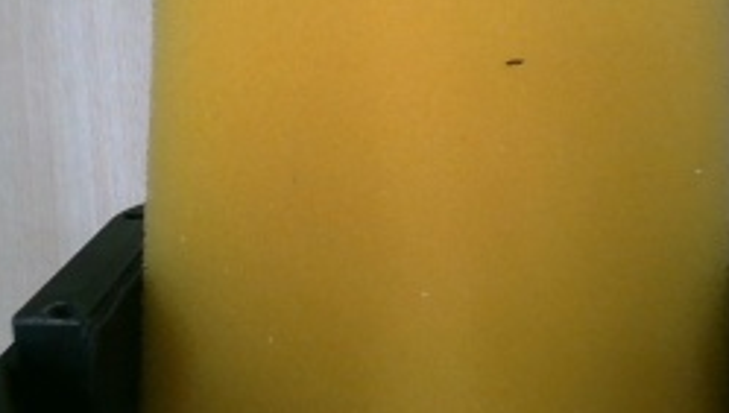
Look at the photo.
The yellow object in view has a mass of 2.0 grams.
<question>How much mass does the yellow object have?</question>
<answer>The yellow object has a mass of 2.0 grams.</answer>
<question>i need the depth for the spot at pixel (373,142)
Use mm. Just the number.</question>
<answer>62</answer>
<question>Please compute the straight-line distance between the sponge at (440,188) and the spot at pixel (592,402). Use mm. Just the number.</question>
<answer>26</answer>
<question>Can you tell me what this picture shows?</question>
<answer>It's a close-up of a yellow-orange, spongy-looking surface with a small dark speck on it, beside a black part and a pale wood-like background.</answer>
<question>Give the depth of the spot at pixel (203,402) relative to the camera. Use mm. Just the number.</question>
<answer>64</answer>
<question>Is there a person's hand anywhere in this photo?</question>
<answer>No, there is no hand in view.</answer>
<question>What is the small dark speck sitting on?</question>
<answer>The yellow-orange surface</answer>
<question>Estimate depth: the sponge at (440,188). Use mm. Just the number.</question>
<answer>62</answer>
